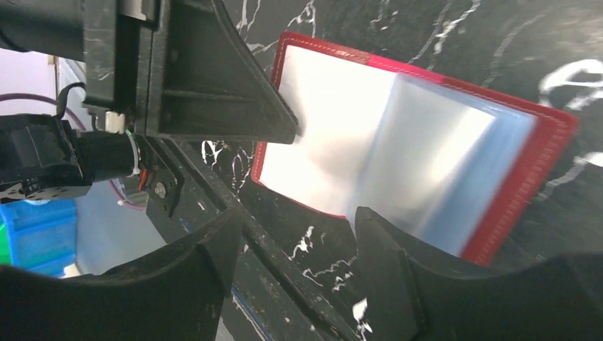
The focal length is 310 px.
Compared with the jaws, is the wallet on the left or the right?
right

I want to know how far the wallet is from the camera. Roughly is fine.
6 inches

